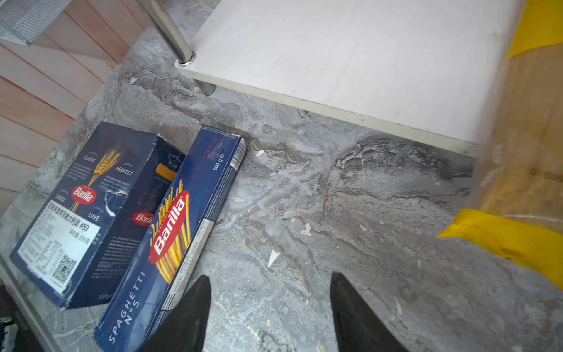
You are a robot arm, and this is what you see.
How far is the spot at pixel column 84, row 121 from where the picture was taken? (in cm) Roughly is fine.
45 centimeters.
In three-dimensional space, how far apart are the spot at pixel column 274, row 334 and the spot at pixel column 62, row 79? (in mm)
683 millimeters.
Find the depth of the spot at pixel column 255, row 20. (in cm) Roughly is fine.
29 centimeters.
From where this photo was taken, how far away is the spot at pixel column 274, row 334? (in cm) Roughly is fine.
20 centimeters.
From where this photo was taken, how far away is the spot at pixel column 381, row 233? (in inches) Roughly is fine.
8 inches.
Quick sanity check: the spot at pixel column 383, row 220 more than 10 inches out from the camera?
No.
